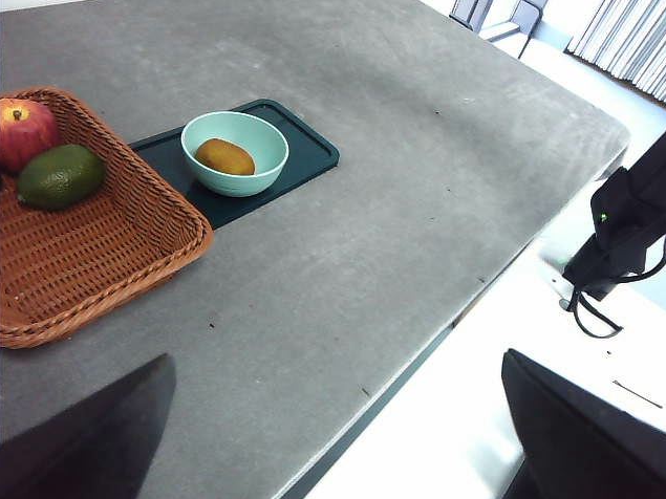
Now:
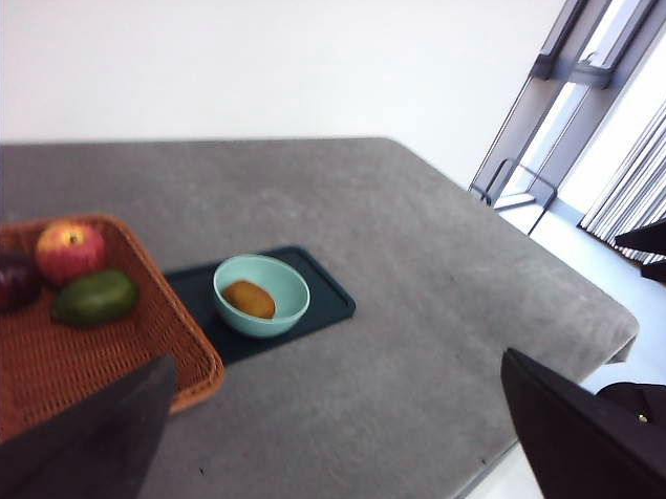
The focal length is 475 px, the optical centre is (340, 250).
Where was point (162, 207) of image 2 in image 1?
[110, 74]
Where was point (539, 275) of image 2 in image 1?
[528, 97]
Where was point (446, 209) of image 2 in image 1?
[424, 38]
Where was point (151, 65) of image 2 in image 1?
out of view
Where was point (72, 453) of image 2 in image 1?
on the gripper
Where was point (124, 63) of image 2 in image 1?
out of view
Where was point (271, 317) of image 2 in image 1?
[251, 173]
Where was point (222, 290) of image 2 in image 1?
[194, 151]
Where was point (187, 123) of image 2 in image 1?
out of view
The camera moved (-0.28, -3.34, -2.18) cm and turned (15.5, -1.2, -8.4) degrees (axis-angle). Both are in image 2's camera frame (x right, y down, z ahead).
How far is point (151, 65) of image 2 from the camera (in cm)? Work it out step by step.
Same point in image 1: out of view, so can't triangulate
Depth ≈ 82.0 cm
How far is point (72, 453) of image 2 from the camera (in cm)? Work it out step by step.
Same point in image 1: it moves with the camera, so can't triangulate
Depth ≈ 8.3 cm
